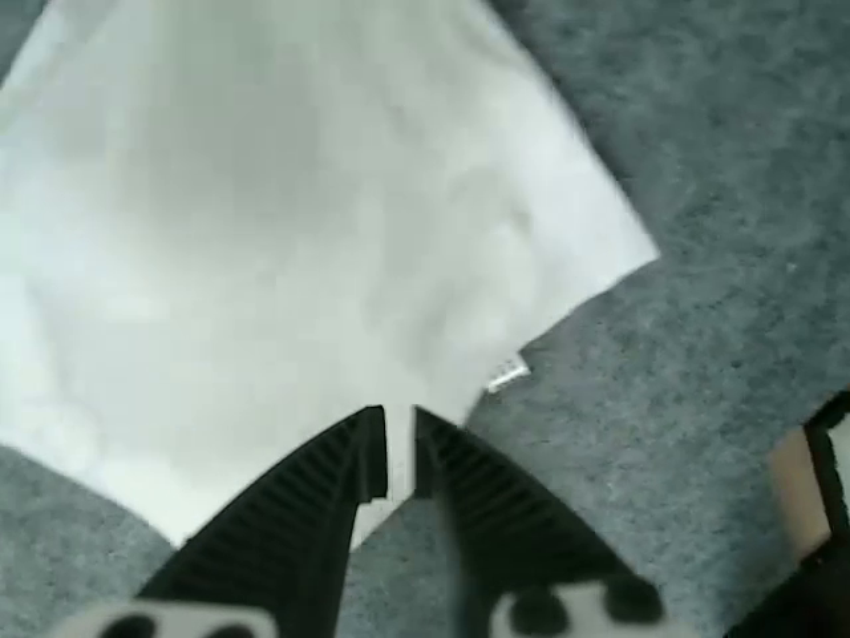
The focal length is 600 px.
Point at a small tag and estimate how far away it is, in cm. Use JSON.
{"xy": [514, 368], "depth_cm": 19.1}
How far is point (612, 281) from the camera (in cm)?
17.9
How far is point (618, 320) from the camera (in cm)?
18.5
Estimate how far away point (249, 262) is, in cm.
17.5
